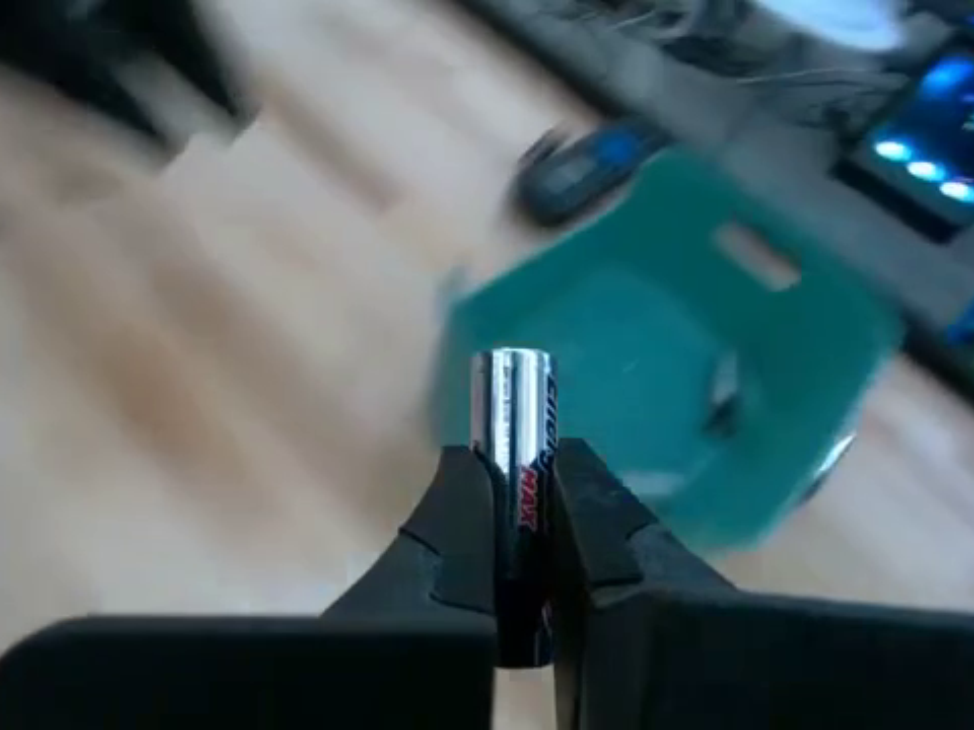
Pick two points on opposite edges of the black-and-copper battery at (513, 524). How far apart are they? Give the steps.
Actual span: about 4.4 cm
Edges: (513, 349), (513, 666)
Apparent span = 666 - 349 = 317 px
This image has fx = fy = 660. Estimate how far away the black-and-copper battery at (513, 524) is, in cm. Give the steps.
Distance = focal length * actual span / apparent span = 660 * 4.4 / 317 = 9.2 cm
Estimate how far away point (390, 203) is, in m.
0.383
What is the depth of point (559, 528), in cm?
7.8
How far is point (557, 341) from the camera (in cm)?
35.4
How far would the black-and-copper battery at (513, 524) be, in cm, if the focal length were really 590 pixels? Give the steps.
Distance = focal length * actual span / apparent span = 590 * 4.4 / 317 = 8.2 cm
